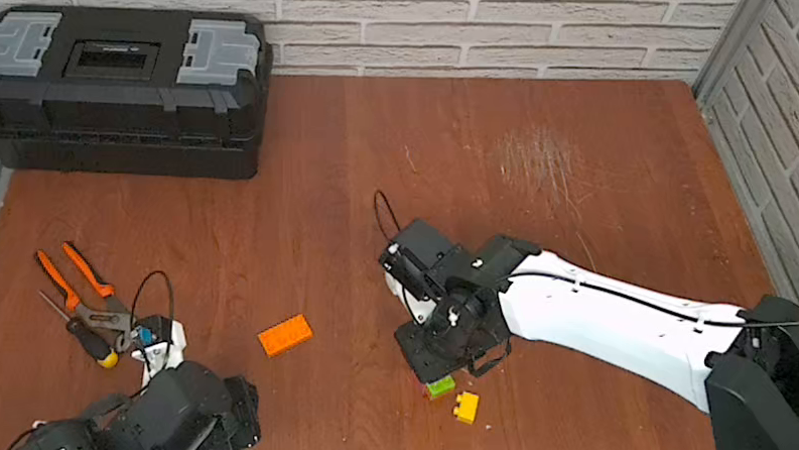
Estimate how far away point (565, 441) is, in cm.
86.9
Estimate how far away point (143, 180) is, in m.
1.101
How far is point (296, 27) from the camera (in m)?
1.179
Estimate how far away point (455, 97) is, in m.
1.228
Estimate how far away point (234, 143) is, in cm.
101.3
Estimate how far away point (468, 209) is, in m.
1.082
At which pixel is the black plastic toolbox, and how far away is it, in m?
(124, 90), 0.984 m
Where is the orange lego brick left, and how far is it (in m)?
(294, 330), 0.947 m
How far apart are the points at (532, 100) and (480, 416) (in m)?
0.558
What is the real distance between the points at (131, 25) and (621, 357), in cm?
80.0
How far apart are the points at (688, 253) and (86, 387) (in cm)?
83.8
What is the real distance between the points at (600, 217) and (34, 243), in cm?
81.8
